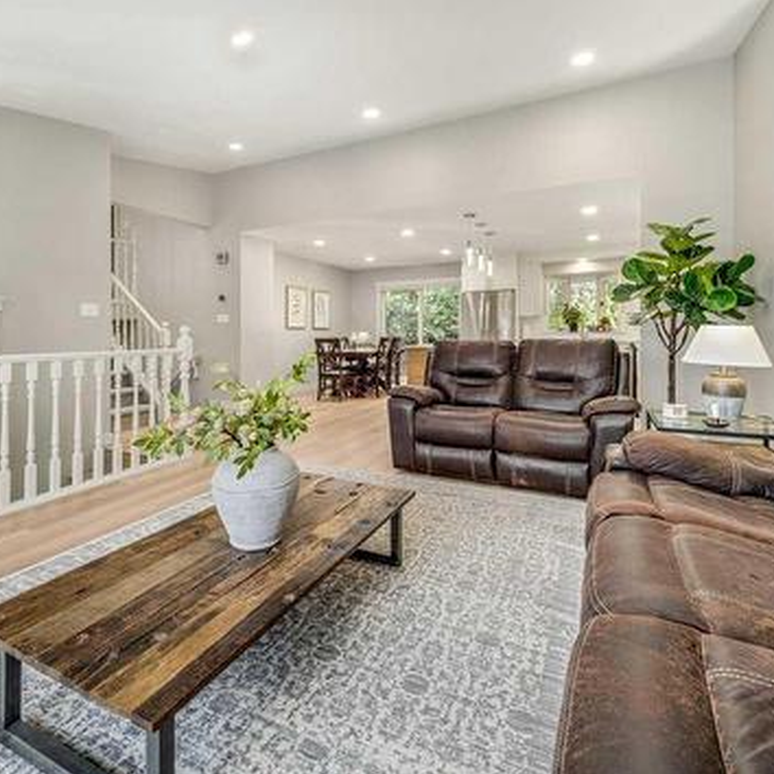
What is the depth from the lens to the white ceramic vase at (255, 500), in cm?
154.4
